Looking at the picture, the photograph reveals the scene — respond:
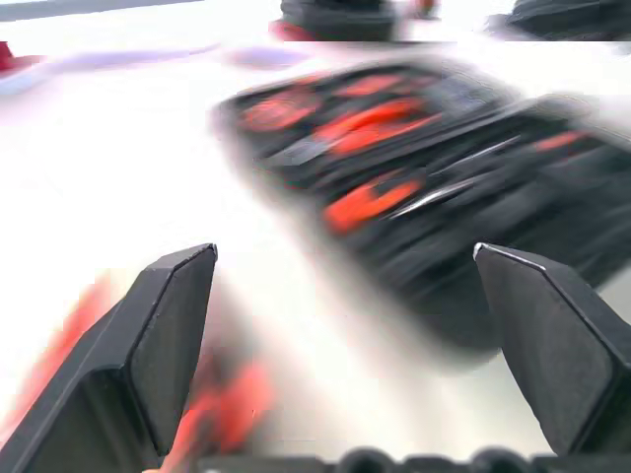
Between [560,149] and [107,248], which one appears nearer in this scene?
[107,248]

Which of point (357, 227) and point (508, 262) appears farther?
point (357, 227)

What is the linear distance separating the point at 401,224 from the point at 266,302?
0.090m

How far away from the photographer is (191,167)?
0.983 feet

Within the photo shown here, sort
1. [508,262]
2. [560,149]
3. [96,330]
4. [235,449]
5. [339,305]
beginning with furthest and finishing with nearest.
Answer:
[560,149] → [339,305] → [235,449] → [508,262] → [96,330]

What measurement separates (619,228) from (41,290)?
32.4 centimetres

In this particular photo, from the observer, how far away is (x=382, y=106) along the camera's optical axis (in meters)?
0.330

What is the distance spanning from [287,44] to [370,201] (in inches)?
16.74

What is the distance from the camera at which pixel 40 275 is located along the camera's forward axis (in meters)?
0.217

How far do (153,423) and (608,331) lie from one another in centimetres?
7.6

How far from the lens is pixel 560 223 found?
0.753 feet

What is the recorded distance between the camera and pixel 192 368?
0.084m

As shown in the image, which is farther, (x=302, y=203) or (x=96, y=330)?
(x=302, y=203)

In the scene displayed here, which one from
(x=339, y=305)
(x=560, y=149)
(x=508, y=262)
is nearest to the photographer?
(x=508, y=262)

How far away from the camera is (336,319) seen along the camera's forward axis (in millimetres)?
190

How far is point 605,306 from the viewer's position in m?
0.067

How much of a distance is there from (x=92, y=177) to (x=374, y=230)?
0.713 ft

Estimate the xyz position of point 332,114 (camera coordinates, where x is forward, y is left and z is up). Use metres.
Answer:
(0.316, -0.015, 0.101)

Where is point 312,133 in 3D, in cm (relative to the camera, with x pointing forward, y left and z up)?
(28.9, 0.2, 7.8)

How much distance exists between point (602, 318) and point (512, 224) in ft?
0.586

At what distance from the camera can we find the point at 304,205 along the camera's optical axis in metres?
0.248

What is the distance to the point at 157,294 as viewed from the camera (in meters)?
0.070

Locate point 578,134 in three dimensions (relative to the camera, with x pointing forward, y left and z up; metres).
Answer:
(0.306, -0.211, 0.084)
